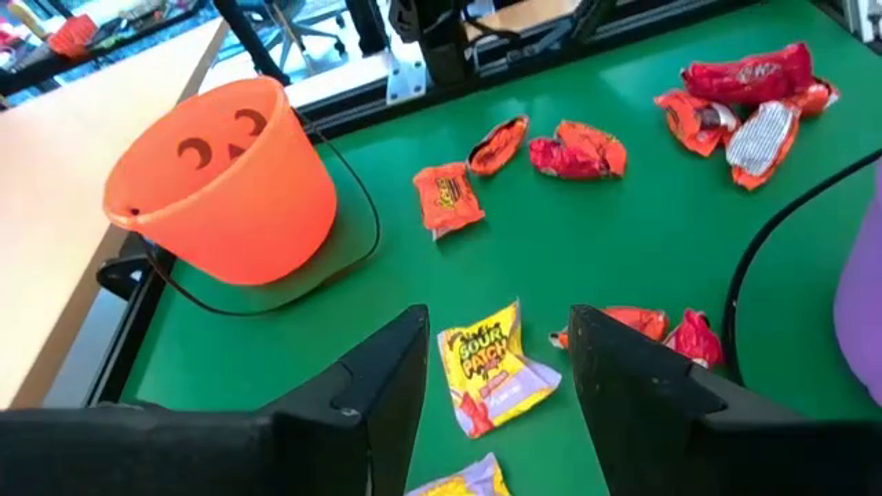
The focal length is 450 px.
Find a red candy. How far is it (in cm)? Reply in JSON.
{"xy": [769, 76], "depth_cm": 34.3}
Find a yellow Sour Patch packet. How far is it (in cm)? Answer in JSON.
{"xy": [500, 383], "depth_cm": 28.9}
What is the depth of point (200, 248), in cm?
36.2
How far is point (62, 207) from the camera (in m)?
0.638
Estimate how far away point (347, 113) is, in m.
0.555
